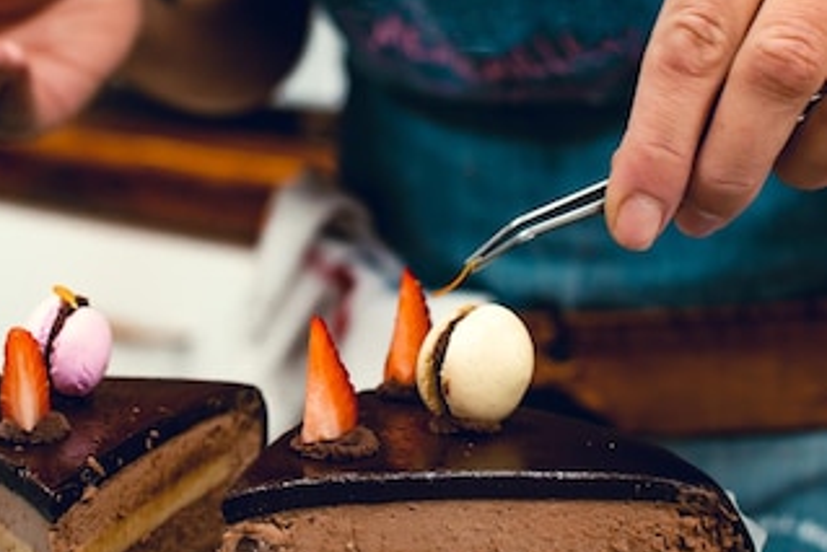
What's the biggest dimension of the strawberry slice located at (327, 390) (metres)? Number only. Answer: 0.029
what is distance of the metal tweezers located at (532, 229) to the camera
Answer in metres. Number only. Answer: 0.728
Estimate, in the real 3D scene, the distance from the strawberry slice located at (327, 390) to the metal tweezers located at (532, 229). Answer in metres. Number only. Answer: 0.066
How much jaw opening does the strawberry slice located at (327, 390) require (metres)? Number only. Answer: 0.012
